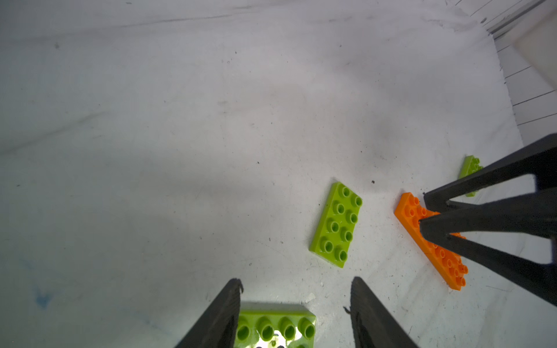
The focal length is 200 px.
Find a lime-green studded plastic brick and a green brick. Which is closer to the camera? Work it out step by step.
Lime-green studded plastic brick: at (329, 245), depth ~ 15.8 cm
Green brick: at (470, 166), depth ~ 31.0 cm
Comparison: 15.8 < 31.0
Closer: lime-green studded plastic brick
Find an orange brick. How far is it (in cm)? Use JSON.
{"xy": [410, 212], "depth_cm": 21.7}
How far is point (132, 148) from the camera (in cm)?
11.9
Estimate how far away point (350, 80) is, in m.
0.225
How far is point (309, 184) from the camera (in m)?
0.174
